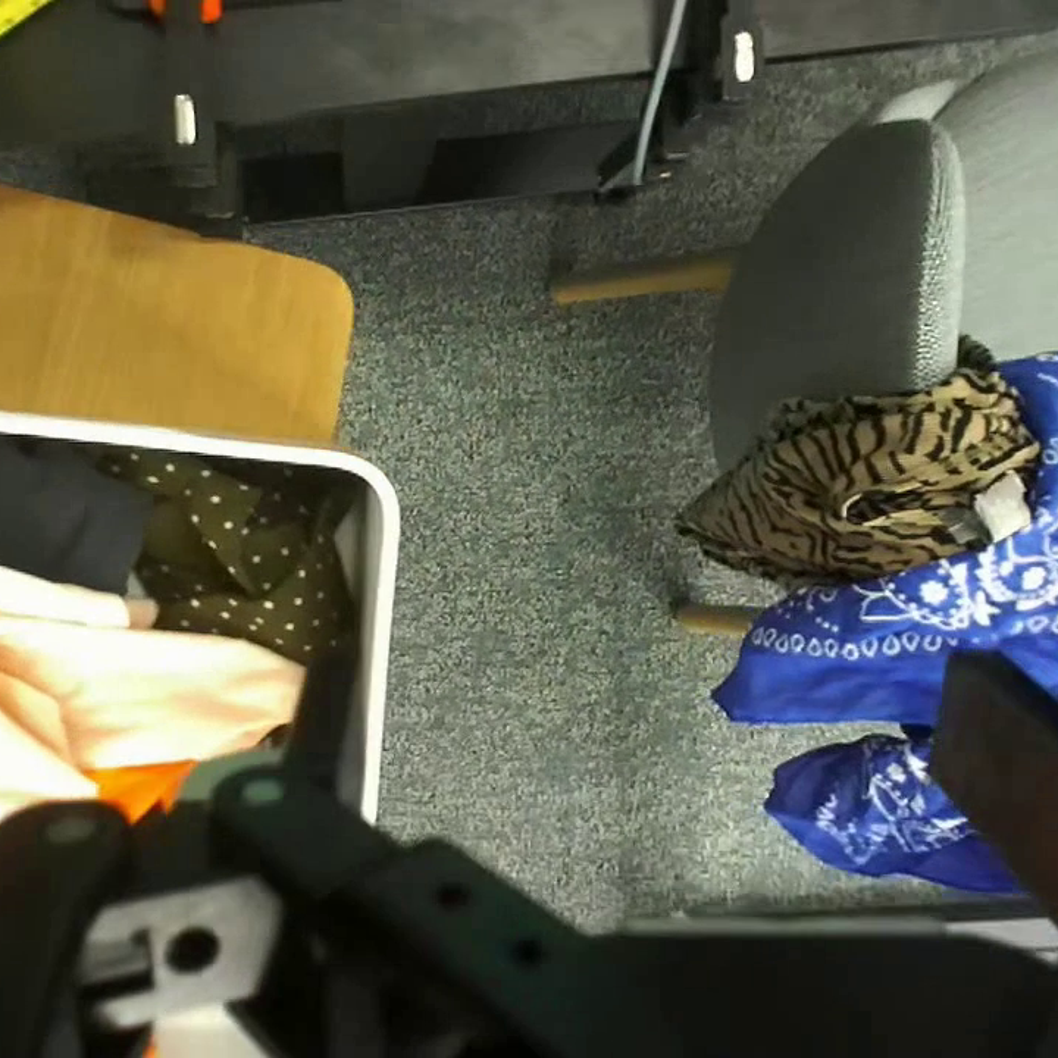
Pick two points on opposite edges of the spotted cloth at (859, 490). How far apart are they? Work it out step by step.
Actual span ≈ 8.8 cm
Opposite edges: (829, 402), (888, 573)
Span in the image = √((888 - 829)² + (573 - 402)²) = 181 px
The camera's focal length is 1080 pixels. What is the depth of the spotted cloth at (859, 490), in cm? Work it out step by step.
Depth = focal length × actual span / span in the image = 1080 × 8.8 / 181 = 52.5 cm
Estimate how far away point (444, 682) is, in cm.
132.9
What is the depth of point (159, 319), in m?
0.575
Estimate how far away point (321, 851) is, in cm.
10.4
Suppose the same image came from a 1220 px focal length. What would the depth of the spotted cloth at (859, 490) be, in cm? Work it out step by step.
Depth = focal length × actual span / span in the image = 1220 × 8.8 / 181 = 59.3 cm
